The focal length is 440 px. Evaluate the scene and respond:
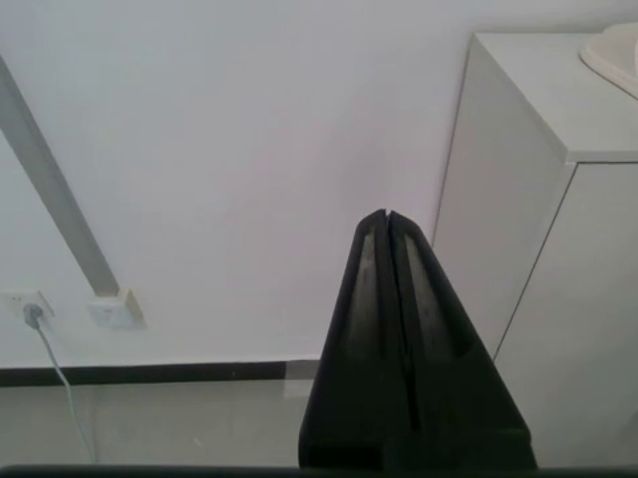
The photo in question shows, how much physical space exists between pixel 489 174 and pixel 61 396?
99.0 cm

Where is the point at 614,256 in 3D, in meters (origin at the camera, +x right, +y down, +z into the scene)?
(0.243, 0.015, 0.338)

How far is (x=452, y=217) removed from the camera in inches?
22.85

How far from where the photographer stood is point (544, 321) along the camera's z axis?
0.40 m

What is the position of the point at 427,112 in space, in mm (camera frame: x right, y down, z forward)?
(140, -163, 551)

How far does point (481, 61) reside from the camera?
45.4 centimetres

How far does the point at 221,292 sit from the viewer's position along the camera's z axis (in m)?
0.79

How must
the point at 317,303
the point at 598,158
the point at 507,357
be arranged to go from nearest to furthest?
the point at 598,158 < the point at 507,357 < the point at 317,303

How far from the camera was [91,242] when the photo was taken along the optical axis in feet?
2.29

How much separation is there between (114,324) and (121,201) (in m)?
0.28

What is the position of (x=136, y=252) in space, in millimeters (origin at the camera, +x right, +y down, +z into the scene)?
(-292, 23, 723)

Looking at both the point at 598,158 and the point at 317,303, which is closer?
the point at 598,158

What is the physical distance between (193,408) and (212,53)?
2.393 feet

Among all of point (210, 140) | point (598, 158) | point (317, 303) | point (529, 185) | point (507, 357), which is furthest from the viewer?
point (317, 303)

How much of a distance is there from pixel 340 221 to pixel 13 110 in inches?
17.18

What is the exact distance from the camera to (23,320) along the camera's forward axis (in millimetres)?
849

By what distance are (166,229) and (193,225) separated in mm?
43

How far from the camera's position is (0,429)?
931 mm

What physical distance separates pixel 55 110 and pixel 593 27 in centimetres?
65.1

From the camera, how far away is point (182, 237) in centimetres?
69.8

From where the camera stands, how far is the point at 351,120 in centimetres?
56.2

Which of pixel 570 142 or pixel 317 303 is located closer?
pixel 570 142

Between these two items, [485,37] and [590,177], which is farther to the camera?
[485,37]
